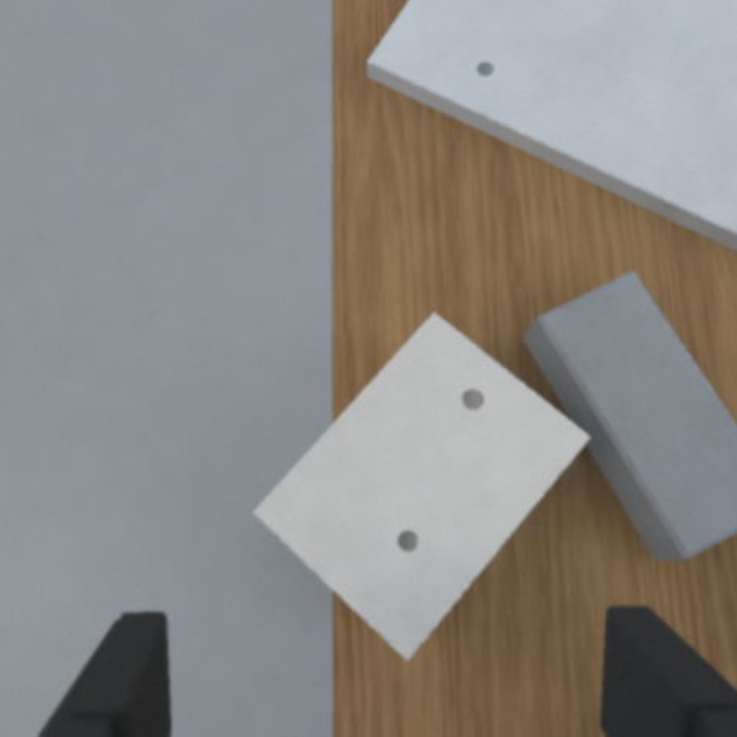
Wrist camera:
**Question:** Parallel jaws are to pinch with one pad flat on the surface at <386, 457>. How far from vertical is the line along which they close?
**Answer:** 0 degrees.

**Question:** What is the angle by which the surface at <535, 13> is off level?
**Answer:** 0 degrees.

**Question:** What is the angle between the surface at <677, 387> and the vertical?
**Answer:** 90 degrees.

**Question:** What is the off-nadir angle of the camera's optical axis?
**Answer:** 15 degrees.

